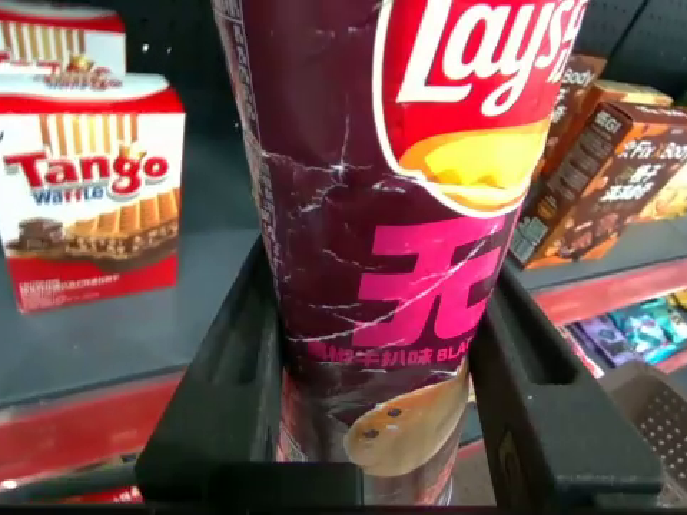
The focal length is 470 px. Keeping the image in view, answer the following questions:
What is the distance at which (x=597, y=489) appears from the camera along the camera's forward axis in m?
0.065

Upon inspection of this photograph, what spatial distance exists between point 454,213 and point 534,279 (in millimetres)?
434

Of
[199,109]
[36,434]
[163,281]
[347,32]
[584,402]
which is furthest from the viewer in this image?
[199,109]

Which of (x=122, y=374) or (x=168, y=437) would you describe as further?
(x=122, y=374)

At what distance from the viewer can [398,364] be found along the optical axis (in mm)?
89

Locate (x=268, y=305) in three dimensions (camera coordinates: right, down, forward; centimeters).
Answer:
(-1.6, 1.0, 9.7)

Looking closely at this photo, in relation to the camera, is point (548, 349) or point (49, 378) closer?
point (548, 349)

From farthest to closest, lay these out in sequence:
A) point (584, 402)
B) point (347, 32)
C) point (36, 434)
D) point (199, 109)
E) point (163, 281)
point (199, 109) > point (163, 281) > point (36, 434) > point (584, 402) > point (347, 32)

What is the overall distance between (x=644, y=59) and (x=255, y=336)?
2.997ft

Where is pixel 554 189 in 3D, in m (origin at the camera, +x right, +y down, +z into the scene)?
(0.195, -0.063, 0.438)

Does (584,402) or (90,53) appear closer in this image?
(584,402)

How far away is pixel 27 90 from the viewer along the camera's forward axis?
0.738ft

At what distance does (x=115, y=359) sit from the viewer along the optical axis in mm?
291

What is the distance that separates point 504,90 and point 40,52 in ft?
1.121

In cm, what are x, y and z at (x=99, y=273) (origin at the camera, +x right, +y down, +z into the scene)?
(-15.7, 1.0, 30.0)

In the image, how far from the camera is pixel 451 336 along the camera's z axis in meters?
0.088

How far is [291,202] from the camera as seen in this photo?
0.070 metres

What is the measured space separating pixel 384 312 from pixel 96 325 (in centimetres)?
28.2

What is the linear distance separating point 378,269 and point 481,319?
3.7 cm

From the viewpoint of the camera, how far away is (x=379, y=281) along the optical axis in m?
0.075

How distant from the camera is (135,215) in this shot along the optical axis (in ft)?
0.927

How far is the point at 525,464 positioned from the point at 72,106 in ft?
0.820

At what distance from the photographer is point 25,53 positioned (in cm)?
29.6
